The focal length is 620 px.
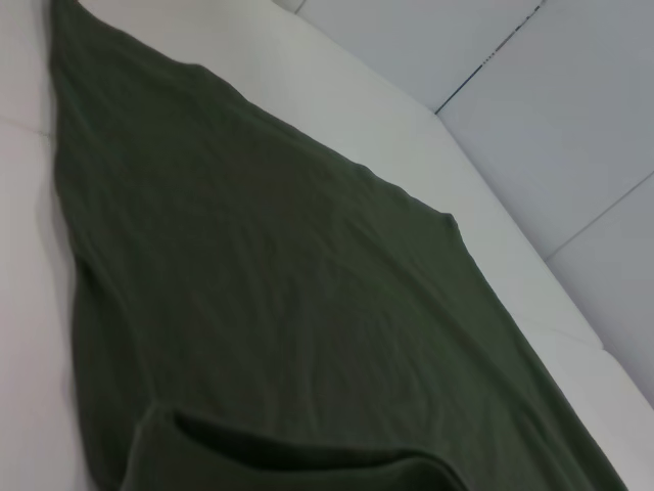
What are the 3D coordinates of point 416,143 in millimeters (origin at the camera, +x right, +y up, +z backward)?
(150, 166, -975)

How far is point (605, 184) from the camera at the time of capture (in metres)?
1.013

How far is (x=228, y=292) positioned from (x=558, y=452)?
32.5 cm

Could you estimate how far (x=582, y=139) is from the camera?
41.48 inches

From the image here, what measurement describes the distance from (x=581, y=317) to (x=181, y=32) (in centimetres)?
68.8

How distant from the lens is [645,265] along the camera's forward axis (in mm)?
946

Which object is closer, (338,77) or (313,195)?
(313,195)

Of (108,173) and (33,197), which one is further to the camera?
(108,173)

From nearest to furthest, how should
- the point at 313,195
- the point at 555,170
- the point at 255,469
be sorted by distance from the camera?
the point at 255,469, the point at 313,195, the point at 555,170

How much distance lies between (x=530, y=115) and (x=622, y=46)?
0.177m

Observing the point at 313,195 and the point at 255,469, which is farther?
the point at 313,195

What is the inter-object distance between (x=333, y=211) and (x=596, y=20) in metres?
0.783

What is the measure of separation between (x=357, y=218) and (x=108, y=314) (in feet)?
1.081

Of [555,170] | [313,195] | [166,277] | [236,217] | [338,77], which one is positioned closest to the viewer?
[166,277]

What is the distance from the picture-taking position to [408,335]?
0.486 meters

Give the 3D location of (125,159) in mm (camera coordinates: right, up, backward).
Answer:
(-120, 56, -384)

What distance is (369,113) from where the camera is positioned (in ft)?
2.964

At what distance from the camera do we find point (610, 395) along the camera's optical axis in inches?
29.72

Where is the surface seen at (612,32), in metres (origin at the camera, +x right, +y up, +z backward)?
(0.489, 0.365, -1.052)

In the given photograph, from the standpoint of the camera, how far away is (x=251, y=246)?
1.373 feet

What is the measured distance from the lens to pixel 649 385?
35.49 inches

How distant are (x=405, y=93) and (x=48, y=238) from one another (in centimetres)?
97.5

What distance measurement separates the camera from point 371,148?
0.783m
